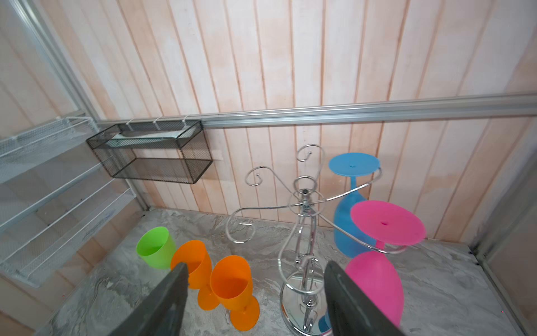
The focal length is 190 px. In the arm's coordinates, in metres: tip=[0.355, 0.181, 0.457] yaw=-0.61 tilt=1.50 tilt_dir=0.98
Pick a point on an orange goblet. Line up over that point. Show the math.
Orange goblet: pixel (193, 254)
Spot straight below the gripper: below the picture
Error right in the picture ~ -0.212 m
Error up in the picture ~ 0.244 m
Picture right, in the arm's axes = (cos(yaw), sin(yaw)) = (cos(-0.61), sin(-0.61)) = (0.820, -0.573)
Picture up, in the arm's axes = (-sin(yaw), cos(yaw)) = (0.573, 0.820)
Move = error right * picture right + error up * picture up = -0.212 * (0.820, -0.573) + 0.244 * (0.573, 0.820) = (-0.034, 0.322) m
Goal = tip + move = (0.355, 0.181) + (-0.034, 0.322) = (0.321, 0.503) m
Distance to move = sqrt((-0.034)**2 + 0.322**2) = 0.324 m
Lined up to begin with (within 0.02 m)? 0.324 >= 0.02, so no
